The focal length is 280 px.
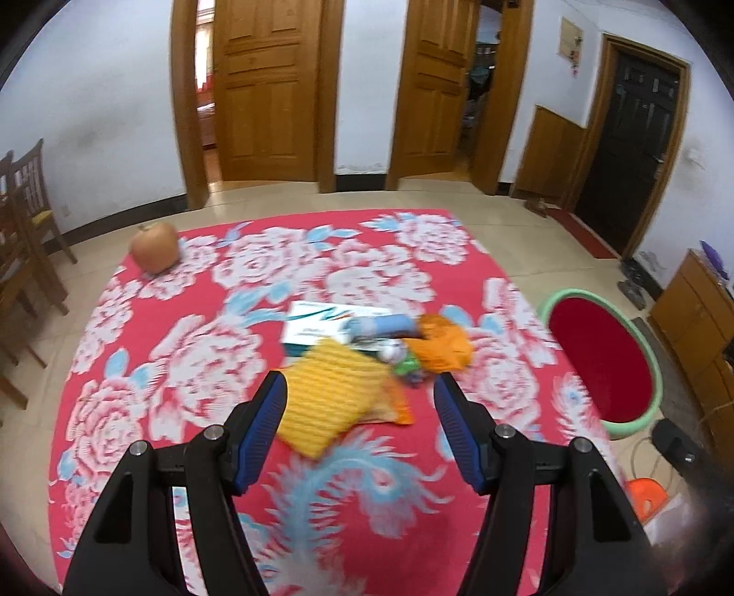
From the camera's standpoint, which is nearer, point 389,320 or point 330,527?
point 330,527

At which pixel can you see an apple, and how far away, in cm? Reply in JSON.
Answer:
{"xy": [155, 248], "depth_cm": 27.2}

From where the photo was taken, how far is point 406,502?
0.514ft

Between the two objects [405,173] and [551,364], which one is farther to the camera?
[405,173]

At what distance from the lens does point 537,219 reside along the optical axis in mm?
1869

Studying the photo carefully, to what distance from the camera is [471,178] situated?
2197 millimetres

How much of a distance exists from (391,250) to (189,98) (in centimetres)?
171.1

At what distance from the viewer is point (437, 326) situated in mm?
245

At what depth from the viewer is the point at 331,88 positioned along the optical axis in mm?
1284

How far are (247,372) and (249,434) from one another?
0.161 meters

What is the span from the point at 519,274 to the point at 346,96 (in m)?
1.402

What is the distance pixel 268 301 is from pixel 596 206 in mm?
2991

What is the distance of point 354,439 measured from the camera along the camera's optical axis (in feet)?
0.620

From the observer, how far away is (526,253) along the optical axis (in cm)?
146.7

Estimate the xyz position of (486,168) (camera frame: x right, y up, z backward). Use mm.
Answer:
(1022, 1126, -1993)

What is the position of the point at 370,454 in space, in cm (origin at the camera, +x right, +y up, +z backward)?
(0.5, -10.8, -18.2)

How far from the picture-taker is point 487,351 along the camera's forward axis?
0.255 metres

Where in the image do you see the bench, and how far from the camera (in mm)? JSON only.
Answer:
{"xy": [220, 349], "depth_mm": 234}

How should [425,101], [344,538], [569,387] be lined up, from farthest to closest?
[425,101] > [569,387] > [344,538]
